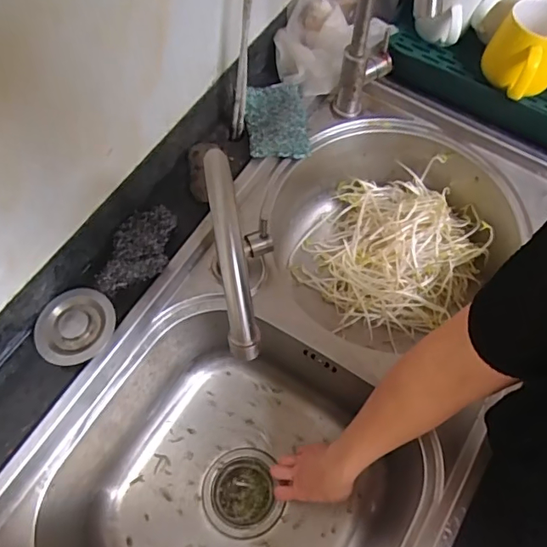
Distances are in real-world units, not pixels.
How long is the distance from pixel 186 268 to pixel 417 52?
0.441 m

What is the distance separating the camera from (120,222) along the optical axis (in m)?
0.583

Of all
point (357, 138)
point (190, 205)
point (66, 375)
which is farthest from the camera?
point (357, 138)

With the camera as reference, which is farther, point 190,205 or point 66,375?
point 190,205

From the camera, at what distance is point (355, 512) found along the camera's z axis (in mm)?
624

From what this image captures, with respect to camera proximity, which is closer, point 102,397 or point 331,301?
point 102,397

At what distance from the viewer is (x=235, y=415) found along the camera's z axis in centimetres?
68.6

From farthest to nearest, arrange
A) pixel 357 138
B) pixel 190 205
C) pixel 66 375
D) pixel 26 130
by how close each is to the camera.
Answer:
pixel 357 138 → pixel 190 205 → pixel 66 375 → pixel 26 130

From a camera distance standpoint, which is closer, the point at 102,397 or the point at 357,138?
the point at 102,397

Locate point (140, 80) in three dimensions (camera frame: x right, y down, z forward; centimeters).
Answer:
(-13.2, -19.3, 51.0)

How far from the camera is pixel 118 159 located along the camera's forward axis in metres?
0.522

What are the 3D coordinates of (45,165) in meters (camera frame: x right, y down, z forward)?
(-0.198, -0.094, 0.445)

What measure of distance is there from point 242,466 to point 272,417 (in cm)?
7.6

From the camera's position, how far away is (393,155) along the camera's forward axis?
0.734 meters

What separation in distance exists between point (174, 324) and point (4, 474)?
217 millimetres

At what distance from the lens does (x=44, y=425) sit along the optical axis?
498 mm

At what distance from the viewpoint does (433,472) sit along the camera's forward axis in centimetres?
49.9

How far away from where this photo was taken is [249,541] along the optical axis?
0.620 m

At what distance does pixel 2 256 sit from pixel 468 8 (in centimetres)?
61.3

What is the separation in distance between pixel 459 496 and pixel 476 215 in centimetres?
39.4

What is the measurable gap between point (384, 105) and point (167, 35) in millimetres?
301

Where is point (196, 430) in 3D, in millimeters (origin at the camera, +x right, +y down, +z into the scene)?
(-104, 215, 673)

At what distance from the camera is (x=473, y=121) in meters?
0.657
